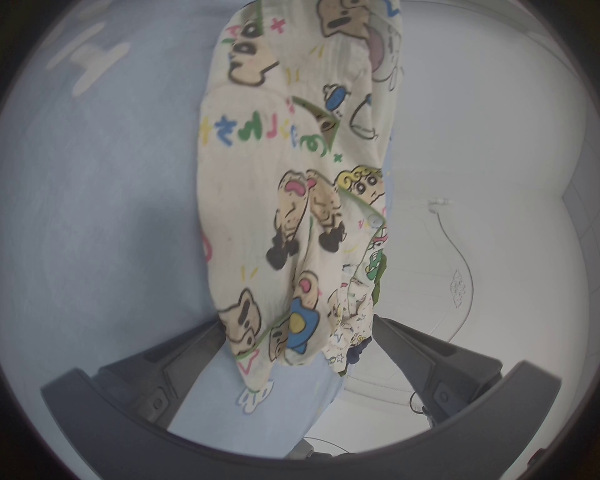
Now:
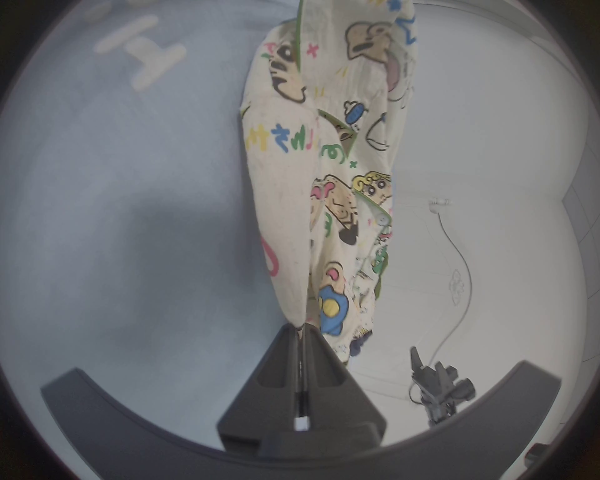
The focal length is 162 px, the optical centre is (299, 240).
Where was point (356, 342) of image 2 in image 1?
[353, 350]
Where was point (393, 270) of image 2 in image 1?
[393, 272]
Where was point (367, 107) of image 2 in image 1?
[349, 90]
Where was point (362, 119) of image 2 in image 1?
[344, 104]
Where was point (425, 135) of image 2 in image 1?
[422, 135]
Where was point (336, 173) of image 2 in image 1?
[318, 168]
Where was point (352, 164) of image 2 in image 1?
[337, 157]
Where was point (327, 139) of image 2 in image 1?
[305, 129]
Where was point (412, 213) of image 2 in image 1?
[411, 214]
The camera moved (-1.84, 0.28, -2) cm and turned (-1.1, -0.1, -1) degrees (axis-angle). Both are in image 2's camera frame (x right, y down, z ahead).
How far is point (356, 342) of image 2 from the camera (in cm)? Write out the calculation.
Same point in image 1: (353, 350)
Lens distortion: too large to triangulate
Depth by eye ~ 43.7 cm
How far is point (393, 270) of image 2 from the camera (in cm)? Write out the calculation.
Same point in image 1: (393, 272)
Lens distortion: too large to triangulate
Depth by eye ~ 92.6 cm
